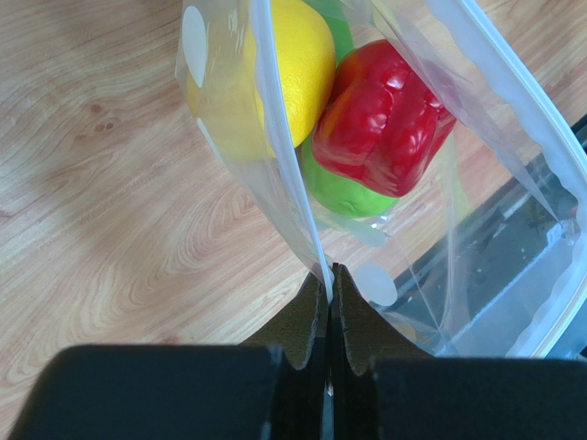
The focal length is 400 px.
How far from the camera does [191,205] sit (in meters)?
0.284

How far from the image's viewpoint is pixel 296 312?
98 millimetres

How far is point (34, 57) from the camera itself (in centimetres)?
21.8

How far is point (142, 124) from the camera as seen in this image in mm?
252

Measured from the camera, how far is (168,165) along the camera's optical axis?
10.56 inches

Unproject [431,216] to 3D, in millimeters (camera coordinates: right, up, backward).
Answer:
(146, 4, -405)

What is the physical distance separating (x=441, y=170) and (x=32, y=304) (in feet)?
1.158

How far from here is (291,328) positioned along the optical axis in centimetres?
8.7

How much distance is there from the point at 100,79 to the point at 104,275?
12.5 cm

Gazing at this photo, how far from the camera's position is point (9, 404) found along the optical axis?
279 mm

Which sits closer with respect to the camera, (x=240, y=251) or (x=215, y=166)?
(x=215, y=166)

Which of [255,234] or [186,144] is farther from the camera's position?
[255,234]

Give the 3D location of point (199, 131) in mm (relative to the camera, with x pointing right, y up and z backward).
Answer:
(-61, 59, -269)

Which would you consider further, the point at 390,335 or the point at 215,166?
the point at 215,166

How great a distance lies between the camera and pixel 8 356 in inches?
10.53

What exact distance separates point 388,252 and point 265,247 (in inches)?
5.39

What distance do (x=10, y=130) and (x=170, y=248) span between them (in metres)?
0.113

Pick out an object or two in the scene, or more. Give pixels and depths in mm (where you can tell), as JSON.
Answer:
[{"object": "yellow lemon", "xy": [289, 68]}, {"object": "zipper", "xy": [289, 165]}, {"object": "red pepper", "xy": [381, 115], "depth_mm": 194}]
